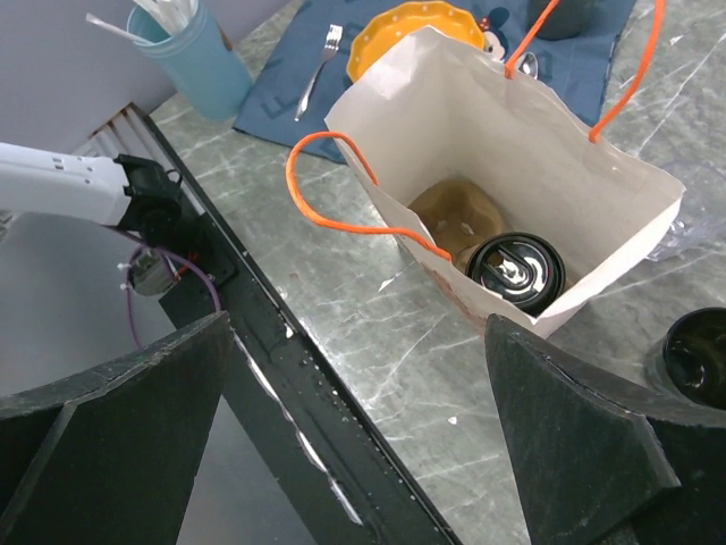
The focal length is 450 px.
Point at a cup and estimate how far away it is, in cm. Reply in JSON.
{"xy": [208, 73], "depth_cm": 62.7}
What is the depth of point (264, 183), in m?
0.649
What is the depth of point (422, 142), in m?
0.411
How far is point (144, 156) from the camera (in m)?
0.717
